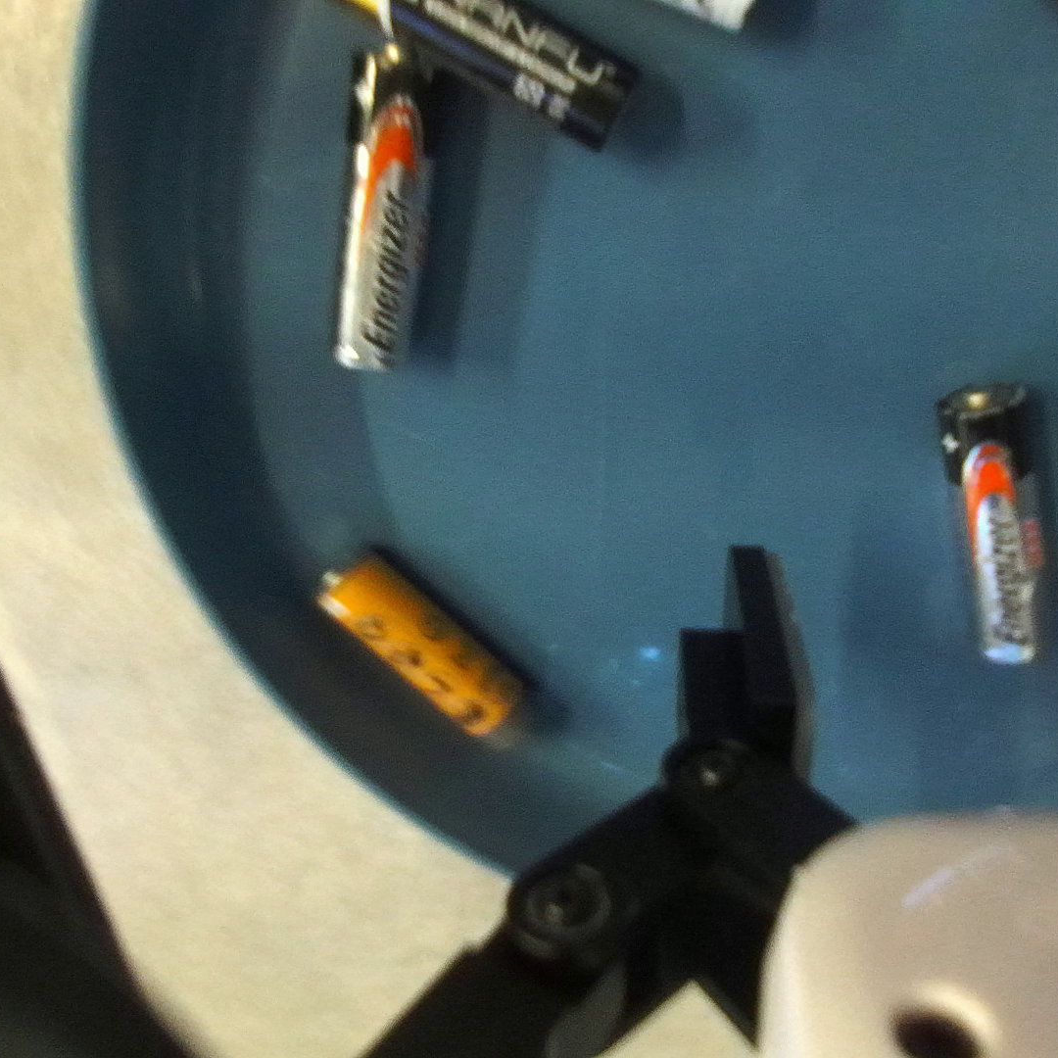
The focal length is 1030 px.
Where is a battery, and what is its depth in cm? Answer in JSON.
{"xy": [985, 409], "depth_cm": 17.0}
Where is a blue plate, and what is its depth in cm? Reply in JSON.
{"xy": [907, 204], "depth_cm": 16.6}
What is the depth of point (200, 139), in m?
0.165
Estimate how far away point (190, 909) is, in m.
0.258
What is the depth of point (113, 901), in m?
0.260
